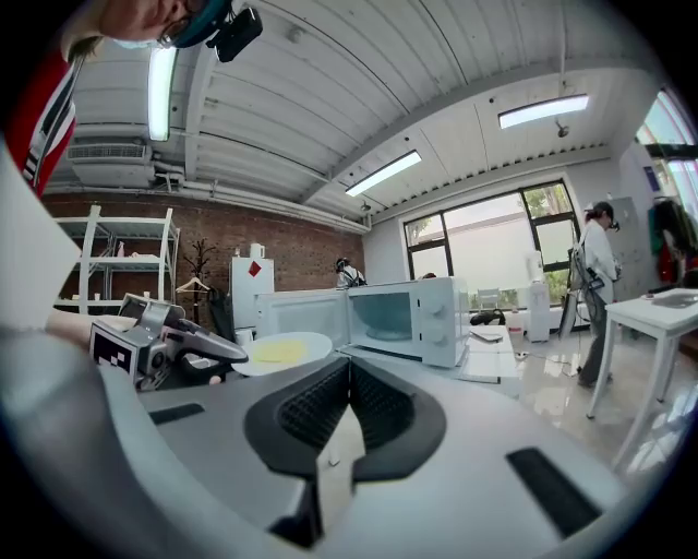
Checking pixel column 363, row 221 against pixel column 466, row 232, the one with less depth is pixel column 466, row 232.
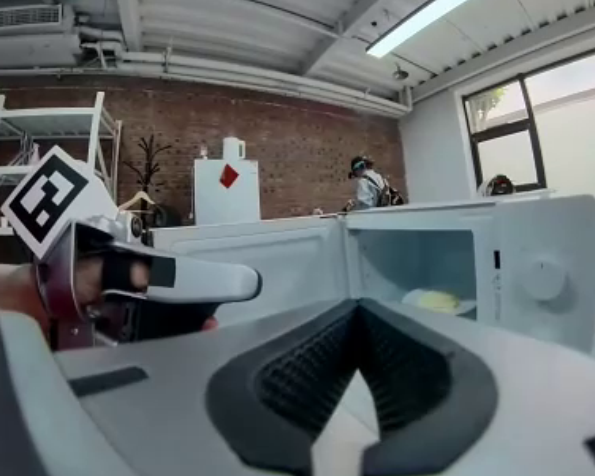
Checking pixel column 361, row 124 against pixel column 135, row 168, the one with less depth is pixel column 135, row 168.
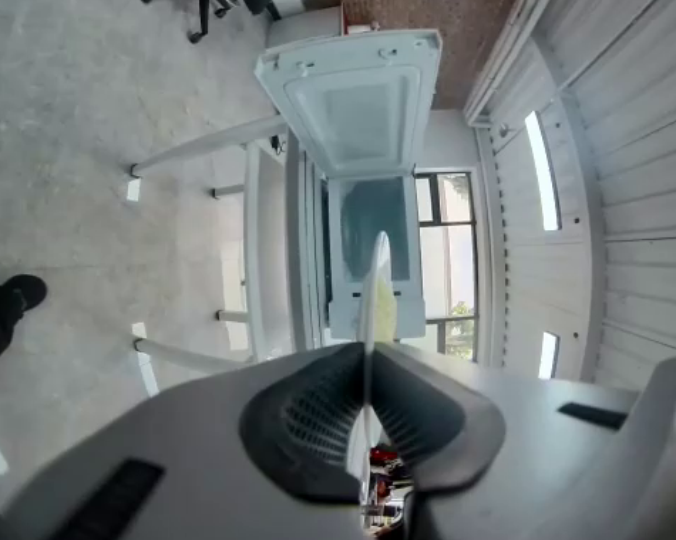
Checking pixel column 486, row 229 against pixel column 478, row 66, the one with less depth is pixel column 478, row 66.
